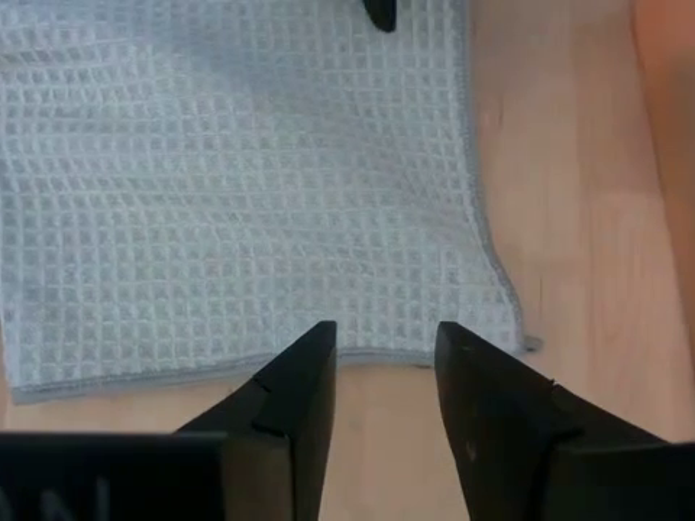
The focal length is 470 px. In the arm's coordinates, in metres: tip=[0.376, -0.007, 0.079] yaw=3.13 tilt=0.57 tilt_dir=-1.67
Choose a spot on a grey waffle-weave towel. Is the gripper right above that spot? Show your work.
Grey waffle-weave towel: pixel (215, 197)
Going straight down, the gripper lands at: (360, 356)
Offset right in the image ≈ -0.061 m
Offset up in the image ≈ 0.064 m
Image right, in the arm's axes = (cos(yaw), sin(yaw)) = (cos(3.13), sin(3.13)) = (-1.000, 0.012)
Image up, in the arm's axes = (-sin(yaw), cos(yaw)) = (-0.012, -1.000)
Move = offset right × image right + offset up × image up = -0.061 × (-1.000, 0.012) + 0.064 × (-0.012, -1.000) = (0.060, -0.065) m
New position = tip + move = (0.376, -0.007) + (0.060, -0.065) = (0.436, -0.072) m
Distance to move = √(0.060² + (-0.065)²) = 0.088 m
Lined up (within 0.02 m)? 0.088 ≥ 0.02, so no
